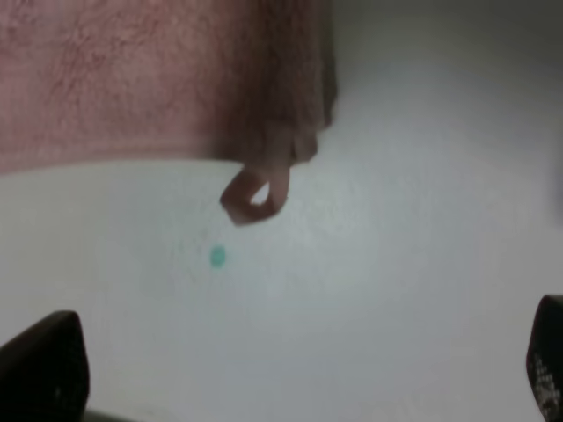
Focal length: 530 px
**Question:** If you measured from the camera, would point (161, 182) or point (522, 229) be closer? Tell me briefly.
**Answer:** Point (522, 229), I think.

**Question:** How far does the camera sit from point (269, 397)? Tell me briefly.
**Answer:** 220 mm.

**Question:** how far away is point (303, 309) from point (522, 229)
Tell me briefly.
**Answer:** It's about 81 mm.

